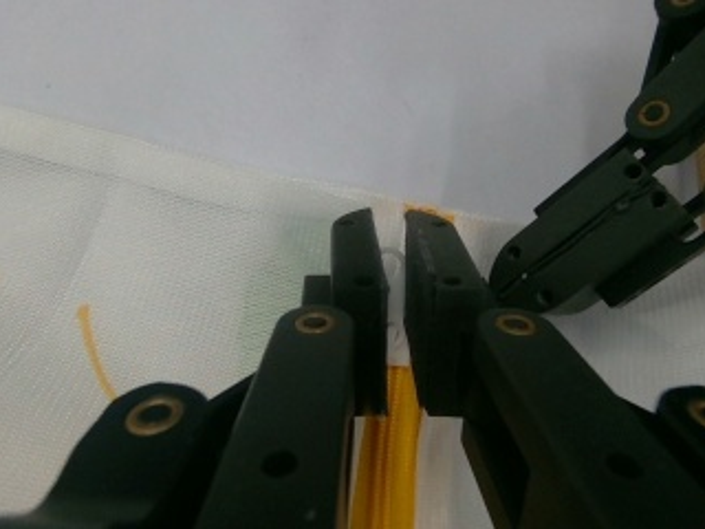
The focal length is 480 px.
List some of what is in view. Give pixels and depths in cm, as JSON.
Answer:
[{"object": "zipper", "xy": [388, 452], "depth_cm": 10.0}]

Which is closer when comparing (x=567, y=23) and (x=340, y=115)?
(x=340, y=115)

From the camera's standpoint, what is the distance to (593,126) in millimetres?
142

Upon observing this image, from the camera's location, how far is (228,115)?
0.424 ft

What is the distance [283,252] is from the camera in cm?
11.5

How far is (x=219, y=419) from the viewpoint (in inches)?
2.50

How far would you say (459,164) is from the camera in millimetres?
132

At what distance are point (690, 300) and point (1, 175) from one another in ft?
0.565

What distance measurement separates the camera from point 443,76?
0.143 m

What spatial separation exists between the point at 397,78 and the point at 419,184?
36mm

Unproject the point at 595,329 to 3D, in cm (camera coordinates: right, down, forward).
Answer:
(6.0, 1.6, 11.7)

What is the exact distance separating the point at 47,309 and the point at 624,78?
0.576 ft

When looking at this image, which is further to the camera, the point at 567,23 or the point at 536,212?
the point at 567,23

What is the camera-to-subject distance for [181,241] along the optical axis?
11.4cm

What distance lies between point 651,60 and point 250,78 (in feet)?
0.323

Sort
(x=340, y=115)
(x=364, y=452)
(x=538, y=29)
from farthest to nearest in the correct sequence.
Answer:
(x=538, y=29)
(x=340, y=115)
(x=364, y=452)

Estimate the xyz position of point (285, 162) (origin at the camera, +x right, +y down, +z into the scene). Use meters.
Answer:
(-0.018, -0.027, 0.126)

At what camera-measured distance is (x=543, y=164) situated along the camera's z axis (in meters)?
0.135
